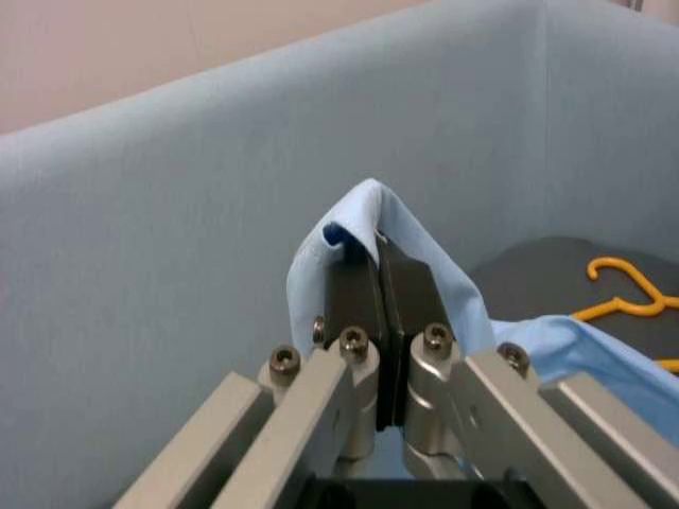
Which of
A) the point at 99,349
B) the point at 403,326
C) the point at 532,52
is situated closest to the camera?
the point at 403,326

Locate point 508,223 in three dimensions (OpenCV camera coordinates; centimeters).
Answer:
(34.7, -5.1, 69.0)

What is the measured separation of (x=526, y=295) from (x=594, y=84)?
11.30 inches

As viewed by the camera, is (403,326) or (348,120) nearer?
(403,326)

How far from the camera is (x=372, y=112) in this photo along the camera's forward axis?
51.7cm

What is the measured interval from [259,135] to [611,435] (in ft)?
1.473

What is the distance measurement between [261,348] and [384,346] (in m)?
0.463

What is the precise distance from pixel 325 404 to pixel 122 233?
435 mm

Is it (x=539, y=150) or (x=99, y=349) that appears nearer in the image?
(x=99, y=349)

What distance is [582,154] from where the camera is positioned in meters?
0.610

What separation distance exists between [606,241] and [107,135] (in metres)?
0.793

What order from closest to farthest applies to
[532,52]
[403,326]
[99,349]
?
[403,326] → [99,349] → [532,52]

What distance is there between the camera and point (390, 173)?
55.4cm

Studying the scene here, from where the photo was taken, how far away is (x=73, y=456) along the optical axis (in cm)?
46.3

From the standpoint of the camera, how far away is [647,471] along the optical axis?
6.1 centimetres

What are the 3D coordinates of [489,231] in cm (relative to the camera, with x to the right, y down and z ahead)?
(30.1, -3.7, 67.4)

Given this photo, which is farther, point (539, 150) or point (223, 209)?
point (539, 150)

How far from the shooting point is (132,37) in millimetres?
499

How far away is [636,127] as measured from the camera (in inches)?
21.05

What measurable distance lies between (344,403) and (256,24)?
0.591m

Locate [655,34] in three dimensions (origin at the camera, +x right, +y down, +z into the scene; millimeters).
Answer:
(462, -242, 496)

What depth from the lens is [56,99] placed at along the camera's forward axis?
18.91 inches

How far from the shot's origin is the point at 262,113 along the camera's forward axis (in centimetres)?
45.6
